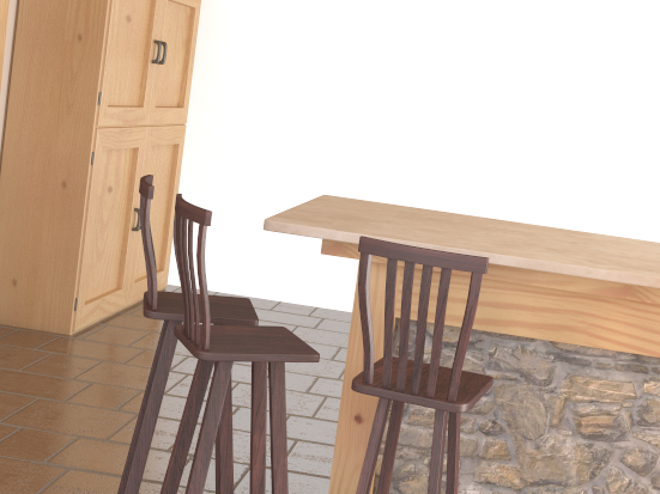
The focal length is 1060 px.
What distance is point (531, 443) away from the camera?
13.1ft

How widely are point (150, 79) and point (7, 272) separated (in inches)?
64.1

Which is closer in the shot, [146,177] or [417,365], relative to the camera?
[417,365]

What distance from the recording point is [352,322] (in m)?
4.01

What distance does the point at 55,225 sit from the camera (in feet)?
22.4

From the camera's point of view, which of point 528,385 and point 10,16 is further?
point 10,16

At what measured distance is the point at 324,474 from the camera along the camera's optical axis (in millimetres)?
4983

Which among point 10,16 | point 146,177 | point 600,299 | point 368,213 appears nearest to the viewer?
point 600,299

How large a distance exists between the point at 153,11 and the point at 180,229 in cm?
411

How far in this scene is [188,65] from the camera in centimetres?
827

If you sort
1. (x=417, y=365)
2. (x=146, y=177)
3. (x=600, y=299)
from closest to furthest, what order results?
(x=417, y=365)
(x=600, y=299)
(x=146, y=177)

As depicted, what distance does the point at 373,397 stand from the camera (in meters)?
4.03

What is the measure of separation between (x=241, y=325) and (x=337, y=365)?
9.91 feet

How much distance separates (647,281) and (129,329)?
433 cm

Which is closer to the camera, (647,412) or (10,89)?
(647,412)

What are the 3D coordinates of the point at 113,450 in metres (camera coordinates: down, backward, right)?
(0.92, -5.00, -0.97)

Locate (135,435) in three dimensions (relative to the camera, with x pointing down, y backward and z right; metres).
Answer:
(0.75, -4.40, -0.77)

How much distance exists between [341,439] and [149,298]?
0.91 m

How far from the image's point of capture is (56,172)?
22.3 ft

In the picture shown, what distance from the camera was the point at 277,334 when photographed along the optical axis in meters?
3.89

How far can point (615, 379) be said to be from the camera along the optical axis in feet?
12.8

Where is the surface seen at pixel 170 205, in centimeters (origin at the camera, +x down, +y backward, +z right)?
(-33, -843, -124)

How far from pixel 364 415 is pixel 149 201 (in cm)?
113
